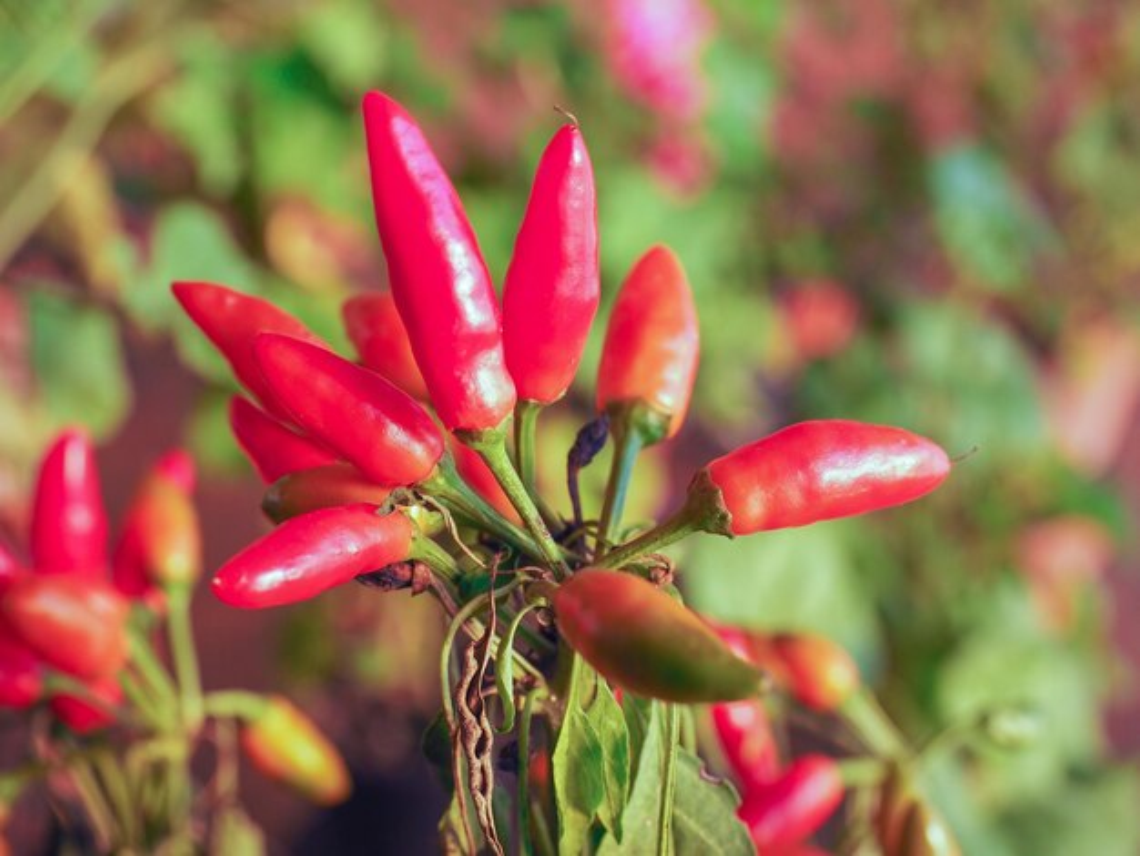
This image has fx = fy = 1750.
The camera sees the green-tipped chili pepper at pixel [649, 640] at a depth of 23.9 centimeters.
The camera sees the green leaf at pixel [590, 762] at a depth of 26.4 centimeters.
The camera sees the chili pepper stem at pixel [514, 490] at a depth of 27.9 centimeters.
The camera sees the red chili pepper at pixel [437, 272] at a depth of 27.5 centimeters.
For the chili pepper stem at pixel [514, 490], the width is 0.3 centimeters.
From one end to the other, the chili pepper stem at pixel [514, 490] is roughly 2.7 centimeters.
